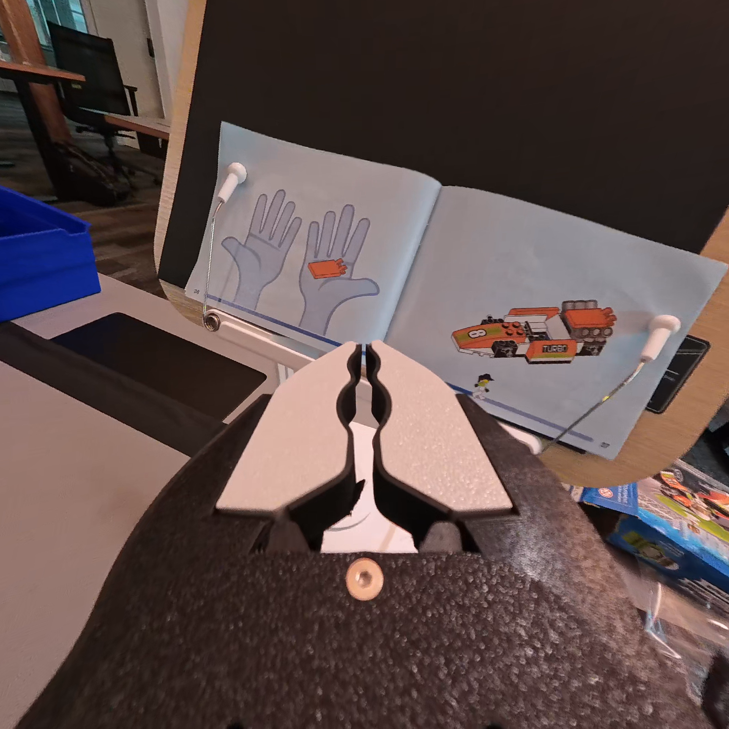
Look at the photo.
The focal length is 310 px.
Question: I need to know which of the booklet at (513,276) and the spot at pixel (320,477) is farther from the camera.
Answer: the booklet at (513,276)

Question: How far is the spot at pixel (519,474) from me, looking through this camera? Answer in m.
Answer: 0.07 metres

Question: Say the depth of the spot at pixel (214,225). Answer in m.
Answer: 0.19 metres

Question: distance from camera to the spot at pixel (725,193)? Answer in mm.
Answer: 133 millimetres

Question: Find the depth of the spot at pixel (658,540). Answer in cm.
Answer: 28 centimetres

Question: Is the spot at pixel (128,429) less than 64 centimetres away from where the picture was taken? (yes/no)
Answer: yes

